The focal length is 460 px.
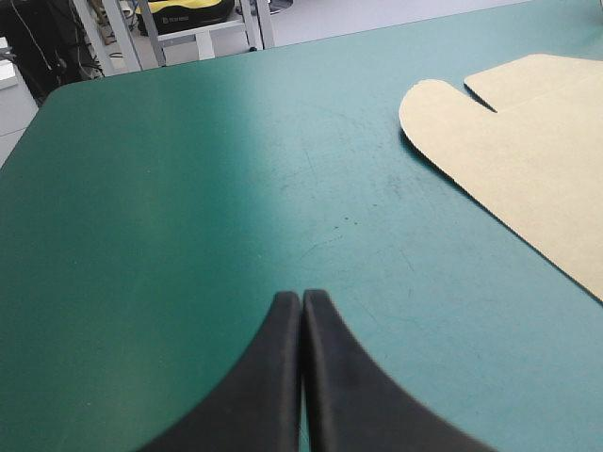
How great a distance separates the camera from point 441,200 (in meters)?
0.395

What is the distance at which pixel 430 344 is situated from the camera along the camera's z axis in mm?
291

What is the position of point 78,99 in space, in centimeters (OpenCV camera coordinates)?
(-30.8, -14.6, 66.0)

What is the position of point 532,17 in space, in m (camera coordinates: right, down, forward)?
(0.338, -0.268, 0.678)

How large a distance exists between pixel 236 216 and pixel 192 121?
0.672ft

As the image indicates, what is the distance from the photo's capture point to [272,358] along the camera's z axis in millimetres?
84

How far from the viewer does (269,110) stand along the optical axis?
561 mm

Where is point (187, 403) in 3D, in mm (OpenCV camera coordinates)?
(-67, 121, 283)

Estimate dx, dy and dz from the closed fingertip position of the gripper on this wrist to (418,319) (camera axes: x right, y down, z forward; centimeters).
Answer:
(7.8, 4.5, 18.6)

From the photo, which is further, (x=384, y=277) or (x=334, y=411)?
(x=384, y=277)

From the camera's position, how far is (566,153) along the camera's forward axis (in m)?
0.423

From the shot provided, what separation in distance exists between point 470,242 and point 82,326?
0.293 m

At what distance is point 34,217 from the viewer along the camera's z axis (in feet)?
1.479

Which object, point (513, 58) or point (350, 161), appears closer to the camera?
point (350, 161)

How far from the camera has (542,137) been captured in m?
0.447

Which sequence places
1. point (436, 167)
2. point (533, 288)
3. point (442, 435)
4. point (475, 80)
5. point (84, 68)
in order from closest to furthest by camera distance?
point (442, 435), point (533, 288), point (436, 167), point (475, 80), point (84, 68)

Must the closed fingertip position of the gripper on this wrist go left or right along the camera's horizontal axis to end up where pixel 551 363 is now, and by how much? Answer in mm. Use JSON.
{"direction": "right", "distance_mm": 145}

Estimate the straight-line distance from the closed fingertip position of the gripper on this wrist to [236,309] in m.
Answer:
0.222

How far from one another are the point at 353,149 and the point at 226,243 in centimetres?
16.9

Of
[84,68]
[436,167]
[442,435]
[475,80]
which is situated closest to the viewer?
[442,435]

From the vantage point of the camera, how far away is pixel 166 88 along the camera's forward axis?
65.6cm

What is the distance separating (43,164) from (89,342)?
0.282 metres

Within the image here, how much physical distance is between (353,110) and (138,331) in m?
0.335

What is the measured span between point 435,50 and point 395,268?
0.404 meters

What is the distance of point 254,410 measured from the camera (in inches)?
2.70

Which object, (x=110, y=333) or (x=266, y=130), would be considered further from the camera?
(x=266, y=130)

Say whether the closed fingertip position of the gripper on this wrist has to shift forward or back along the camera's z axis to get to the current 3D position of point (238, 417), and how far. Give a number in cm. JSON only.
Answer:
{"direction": "back", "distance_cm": 5.4}
